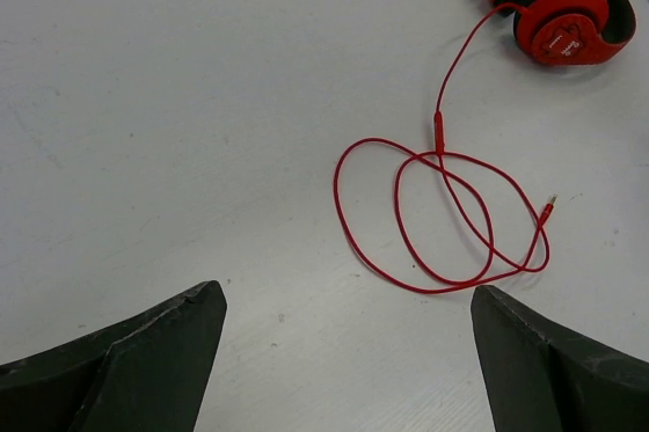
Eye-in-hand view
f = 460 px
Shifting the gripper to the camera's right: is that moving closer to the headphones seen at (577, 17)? yes
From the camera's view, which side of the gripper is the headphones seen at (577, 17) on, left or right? right
